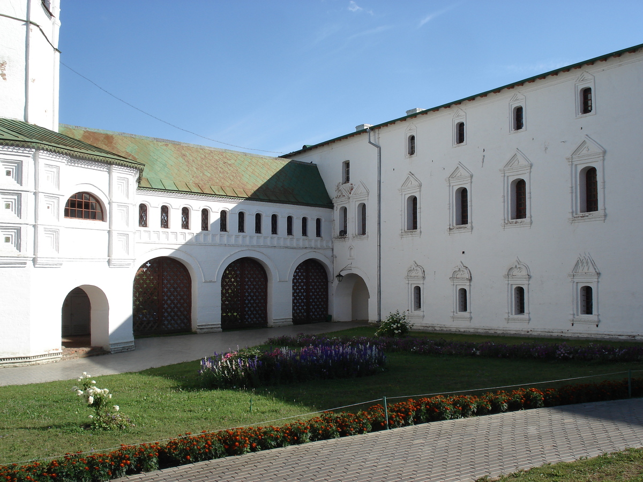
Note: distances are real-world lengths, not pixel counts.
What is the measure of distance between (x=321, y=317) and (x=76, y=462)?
2084cm

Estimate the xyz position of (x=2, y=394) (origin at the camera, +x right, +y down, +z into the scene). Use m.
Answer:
(-6.33, 3.05, 10.77)

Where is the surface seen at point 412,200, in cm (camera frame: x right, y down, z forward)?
(396, -178, 2350)

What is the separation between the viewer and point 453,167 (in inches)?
850

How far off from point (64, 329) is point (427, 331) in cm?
1437

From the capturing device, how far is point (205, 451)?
6.81m

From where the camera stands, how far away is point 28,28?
16.9 meters

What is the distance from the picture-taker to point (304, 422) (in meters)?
7.81

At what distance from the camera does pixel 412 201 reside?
2350 cm

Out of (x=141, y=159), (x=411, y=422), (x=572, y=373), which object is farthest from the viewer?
(x=141, y=159)

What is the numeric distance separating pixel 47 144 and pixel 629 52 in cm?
1738

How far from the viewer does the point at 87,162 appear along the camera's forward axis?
16500mm

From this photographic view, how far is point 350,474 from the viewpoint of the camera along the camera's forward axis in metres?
6.39

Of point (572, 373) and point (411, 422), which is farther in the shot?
point (572, 373)

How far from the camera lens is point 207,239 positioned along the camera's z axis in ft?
74.2

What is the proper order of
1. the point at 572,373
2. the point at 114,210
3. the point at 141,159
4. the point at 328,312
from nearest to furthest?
the point at 572,373, the point at 114,210, the point at 141,159, the point at 328,312

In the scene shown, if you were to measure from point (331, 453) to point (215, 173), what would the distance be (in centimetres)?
1857

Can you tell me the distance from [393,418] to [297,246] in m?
17.7

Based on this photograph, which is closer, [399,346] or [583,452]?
[583,452]

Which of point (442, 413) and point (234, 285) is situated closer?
point (442, 413)

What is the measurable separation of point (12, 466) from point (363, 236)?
66.3 feet

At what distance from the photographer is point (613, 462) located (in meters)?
6.53

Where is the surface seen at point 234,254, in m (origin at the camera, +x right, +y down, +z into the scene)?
(-3.76, 0.57, 23.42)
